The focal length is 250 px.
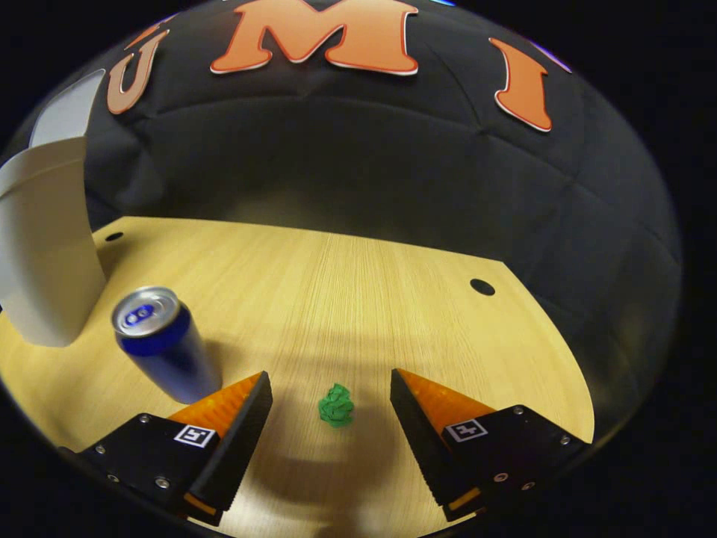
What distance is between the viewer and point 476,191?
397 mm

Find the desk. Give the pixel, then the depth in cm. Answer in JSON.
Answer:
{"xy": [365, 300], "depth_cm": 31.0}

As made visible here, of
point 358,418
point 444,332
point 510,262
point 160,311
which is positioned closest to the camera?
point 160,311

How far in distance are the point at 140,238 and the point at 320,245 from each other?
38.7 centimetres

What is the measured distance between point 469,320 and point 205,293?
359 mm

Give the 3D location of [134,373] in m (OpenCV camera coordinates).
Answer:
(-0.204, 0.113, 0.127)

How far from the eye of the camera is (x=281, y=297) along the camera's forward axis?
28.4 cm

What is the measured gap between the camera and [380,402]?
0.18 meters

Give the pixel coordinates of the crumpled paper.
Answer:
(335, 406)

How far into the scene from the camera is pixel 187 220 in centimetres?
43.5

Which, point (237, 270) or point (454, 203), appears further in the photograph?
point (454, 203)

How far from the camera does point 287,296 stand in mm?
287

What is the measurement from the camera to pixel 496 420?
6.8cm

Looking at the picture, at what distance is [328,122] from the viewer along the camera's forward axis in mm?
315

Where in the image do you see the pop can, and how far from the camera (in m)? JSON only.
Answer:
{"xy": [165, 343], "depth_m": 0.087}

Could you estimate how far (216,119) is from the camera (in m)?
0.29

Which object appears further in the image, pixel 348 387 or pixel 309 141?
pixel 309 141

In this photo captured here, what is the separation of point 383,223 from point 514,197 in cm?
29.2

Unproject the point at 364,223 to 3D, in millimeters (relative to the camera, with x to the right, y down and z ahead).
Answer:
(12, -100, 459)

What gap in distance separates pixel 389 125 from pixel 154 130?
467 mm
